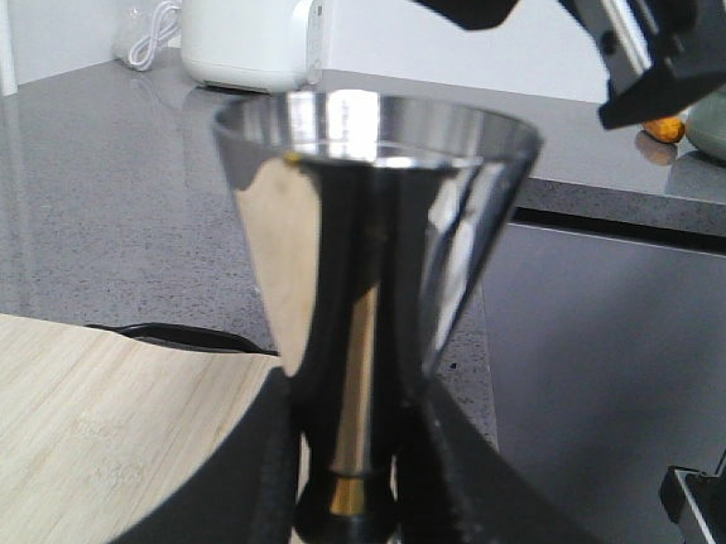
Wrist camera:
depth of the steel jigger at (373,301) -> 0.075 m
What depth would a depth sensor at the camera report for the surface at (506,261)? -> 0.770 m
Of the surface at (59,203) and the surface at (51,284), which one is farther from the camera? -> the surface at (59,203)
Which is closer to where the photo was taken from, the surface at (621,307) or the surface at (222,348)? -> the surface at (222,348)
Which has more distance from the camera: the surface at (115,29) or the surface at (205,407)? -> the surface at (115,29)
